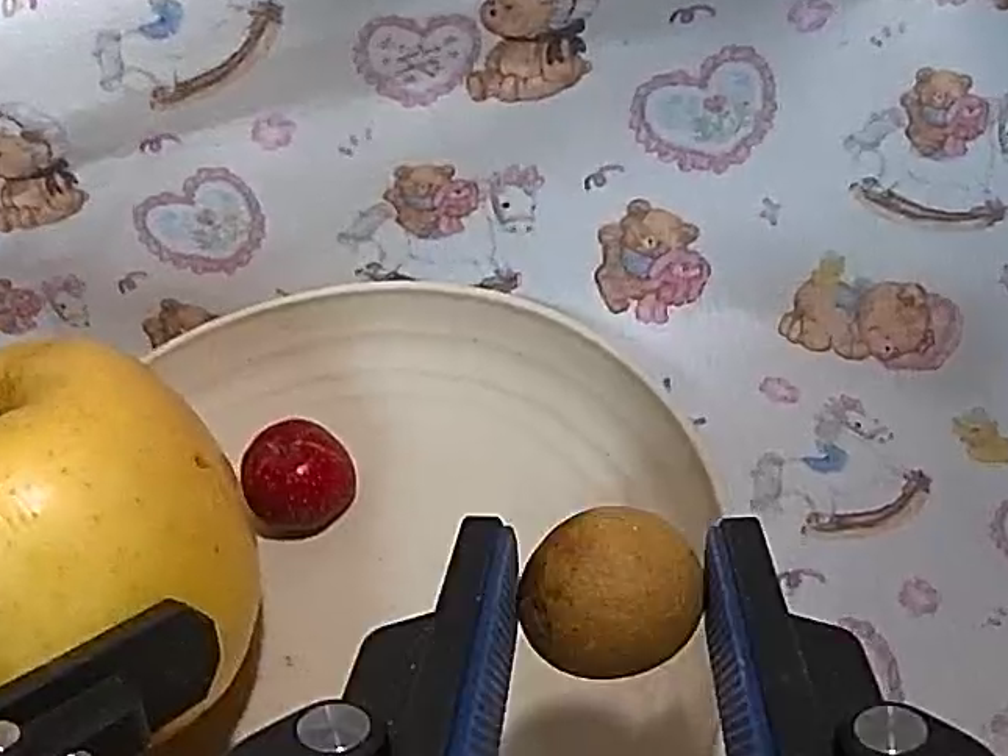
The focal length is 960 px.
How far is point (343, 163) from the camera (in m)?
0.226
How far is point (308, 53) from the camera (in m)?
0.204
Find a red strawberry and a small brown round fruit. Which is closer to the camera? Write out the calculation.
Red strawberry: at (299, 475), depth ≈ 21.2 cm
Small brown round fruit: at (611, 592), depth ≈ 11.3 cm
Depths: 11.3 < 21.2
Closer to the camera: small brown round fruit
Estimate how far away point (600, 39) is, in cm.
21.7
